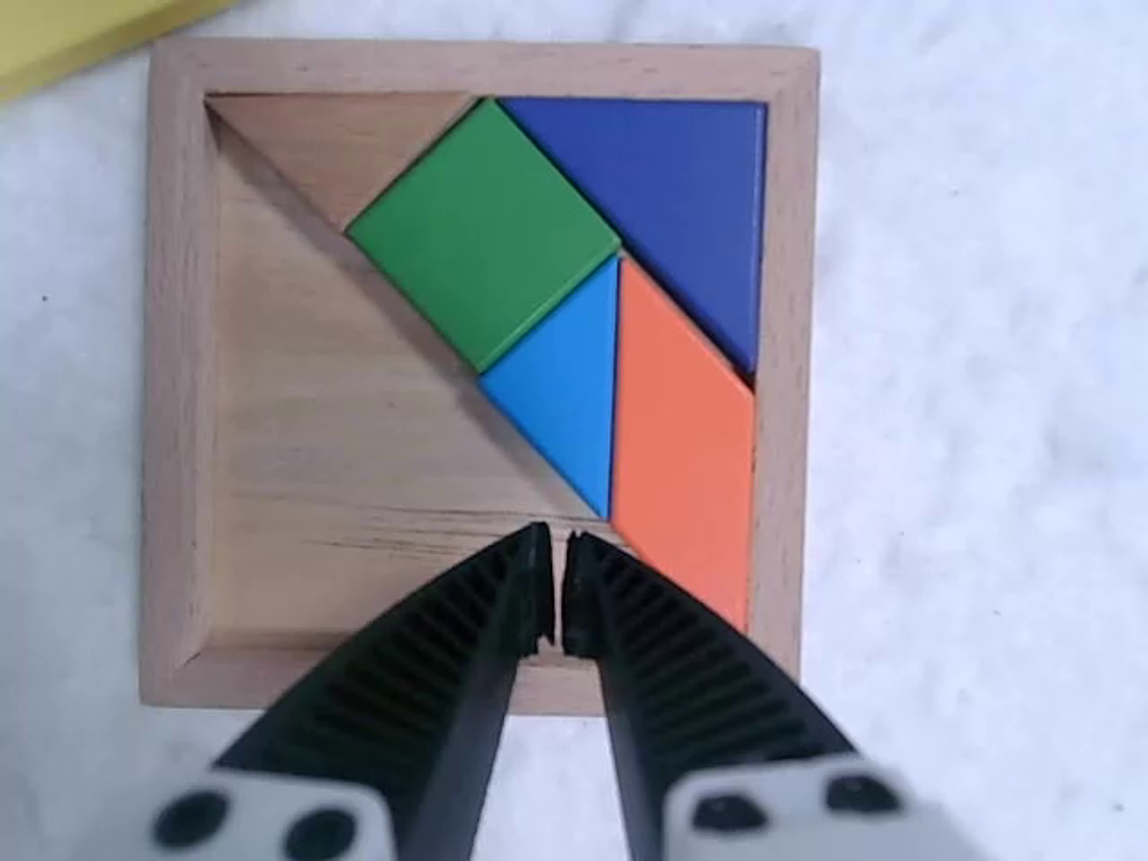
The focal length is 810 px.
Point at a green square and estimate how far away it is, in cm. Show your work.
Location: (487, 223)
Edge pixels: (418, 164), (552, 308)
Span in pixels = √((552 − 418)² + (308 − 164)²) = 197 px
Real span ≈ 3.4 cm
Distance from the camera = focal length × real span ÷ span in pixels = 810 × 3.4 ÷ 197 = 14.0 cm
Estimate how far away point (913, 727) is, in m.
0.152
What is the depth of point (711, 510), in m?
0.143
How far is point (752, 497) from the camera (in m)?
0.143
